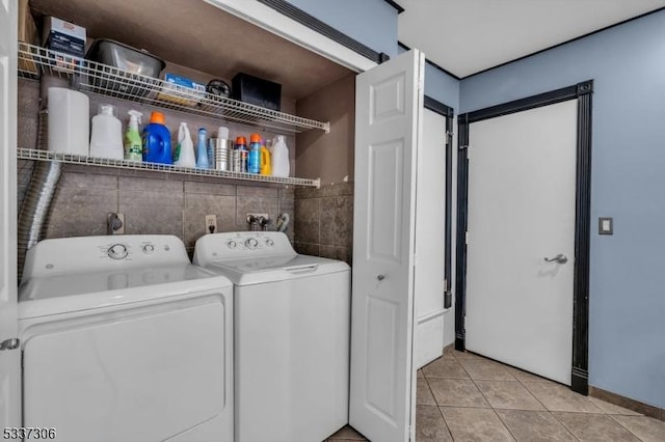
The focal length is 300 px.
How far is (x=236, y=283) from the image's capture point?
4.24ft

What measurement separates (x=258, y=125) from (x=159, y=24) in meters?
0.75

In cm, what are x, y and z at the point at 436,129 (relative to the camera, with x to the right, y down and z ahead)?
(94, -83, 273)

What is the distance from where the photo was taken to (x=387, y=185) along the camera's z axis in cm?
158

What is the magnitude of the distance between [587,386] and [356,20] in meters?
2.90

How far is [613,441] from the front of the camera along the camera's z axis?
173 centimetres

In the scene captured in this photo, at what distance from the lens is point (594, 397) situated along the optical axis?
214 cm

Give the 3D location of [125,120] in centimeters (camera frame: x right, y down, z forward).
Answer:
(-108, -52, 158)

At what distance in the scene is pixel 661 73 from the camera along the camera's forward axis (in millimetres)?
1904

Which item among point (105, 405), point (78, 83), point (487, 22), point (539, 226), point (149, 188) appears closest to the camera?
point (105, 405)

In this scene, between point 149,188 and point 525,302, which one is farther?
point 525,302

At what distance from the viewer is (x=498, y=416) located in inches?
75.9

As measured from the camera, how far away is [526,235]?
2488mm

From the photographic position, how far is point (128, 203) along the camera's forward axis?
1606 millimetres

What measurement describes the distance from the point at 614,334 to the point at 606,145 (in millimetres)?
1298

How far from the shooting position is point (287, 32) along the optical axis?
136 centimetres

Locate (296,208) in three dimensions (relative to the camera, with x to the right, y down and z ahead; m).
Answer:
(-0.27, -0.10, 2.27)

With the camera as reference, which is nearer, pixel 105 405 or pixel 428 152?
pixel 105 405

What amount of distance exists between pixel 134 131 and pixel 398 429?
195 centimetres

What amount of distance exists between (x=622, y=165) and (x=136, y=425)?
9.87ft

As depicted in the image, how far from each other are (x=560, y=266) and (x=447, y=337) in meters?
1.15

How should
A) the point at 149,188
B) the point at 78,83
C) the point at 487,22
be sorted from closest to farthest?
the point at 78,83 → the point at 149,188 → the point at 487,22

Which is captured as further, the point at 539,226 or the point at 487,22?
the point at 539,226
